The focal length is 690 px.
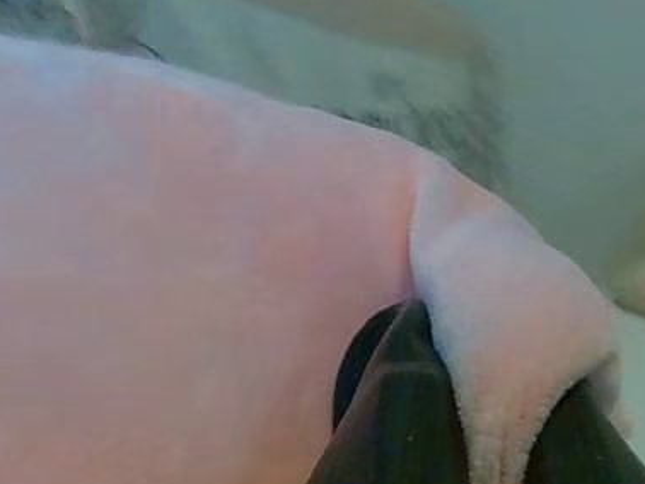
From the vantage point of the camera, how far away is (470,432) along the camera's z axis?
0.210 feet

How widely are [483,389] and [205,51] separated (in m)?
0.476

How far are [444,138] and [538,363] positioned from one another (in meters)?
0.970

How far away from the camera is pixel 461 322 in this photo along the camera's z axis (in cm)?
7.6

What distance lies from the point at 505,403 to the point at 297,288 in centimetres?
5.3

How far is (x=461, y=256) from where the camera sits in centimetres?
9.2

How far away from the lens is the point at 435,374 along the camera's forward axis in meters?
0.069

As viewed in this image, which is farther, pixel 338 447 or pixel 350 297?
pixel 350 297

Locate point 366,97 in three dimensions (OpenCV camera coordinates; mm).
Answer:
(50, -161, 798)

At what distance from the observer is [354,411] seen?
68mm

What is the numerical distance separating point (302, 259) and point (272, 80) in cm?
49.9

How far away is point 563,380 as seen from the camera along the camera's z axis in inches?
2.63

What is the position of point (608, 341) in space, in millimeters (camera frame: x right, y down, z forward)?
(32, 11, 74)

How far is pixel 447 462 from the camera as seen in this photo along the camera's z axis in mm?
59

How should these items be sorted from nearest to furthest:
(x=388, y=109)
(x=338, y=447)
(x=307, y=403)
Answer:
(x=338, y=447) → (x=307, y=403) → (x=388, y=109)

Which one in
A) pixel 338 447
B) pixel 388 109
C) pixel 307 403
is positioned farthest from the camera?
pixel 388 109

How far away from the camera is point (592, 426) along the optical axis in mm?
62

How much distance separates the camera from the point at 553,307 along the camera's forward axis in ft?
0.251

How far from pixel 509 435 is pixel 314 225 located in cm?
6.4

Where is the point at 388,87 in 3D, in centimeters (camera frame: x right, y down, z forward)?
(7.9, -18.2, 83.9)

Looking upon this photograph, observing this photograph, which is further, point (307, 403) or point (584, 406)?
point (307, 403)
